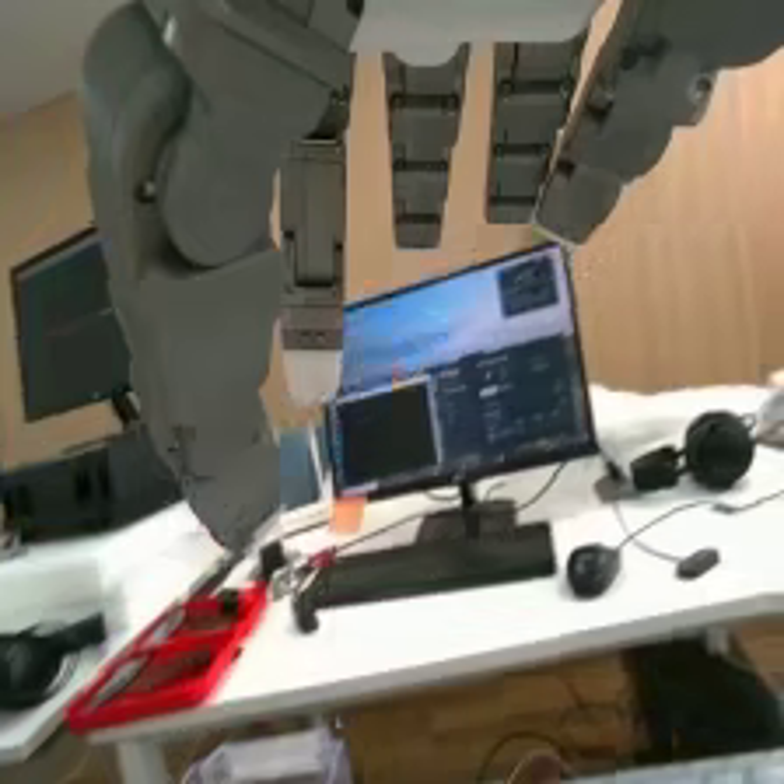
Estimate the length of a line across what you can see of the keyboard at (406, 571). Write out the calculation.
Real size ≈ 42.6 cm
Endpoints: (309, 588), (550, 548)
Apparent size = √((550 - 309)² + (588 - 548)²) = 244 px
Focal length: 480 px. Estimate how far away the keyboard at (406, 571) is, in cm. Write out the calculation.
Distance = focal length · real size / apparent size = 480 · 42.6 / 244 = 83.8 cm
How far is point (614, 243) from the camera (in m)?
2.411
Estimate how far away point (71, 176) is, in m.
2.905
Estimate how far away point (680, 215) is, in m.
2.396
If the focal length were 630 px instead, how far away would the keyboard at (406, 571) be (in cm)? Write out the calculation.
Distance = focal length · real size / apparent size = 630 · 42.6 / 244 = 110.0 cm
